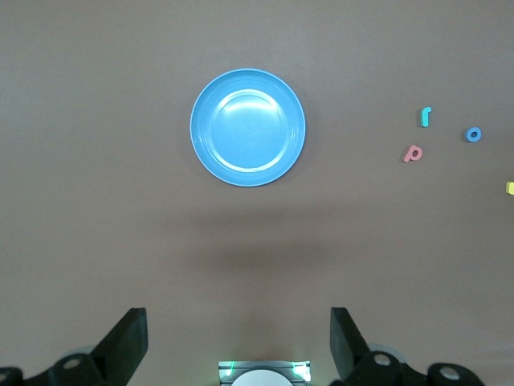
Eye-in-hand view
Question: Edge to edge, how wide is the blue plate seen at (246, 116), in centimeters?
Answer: Approx. 20 cm

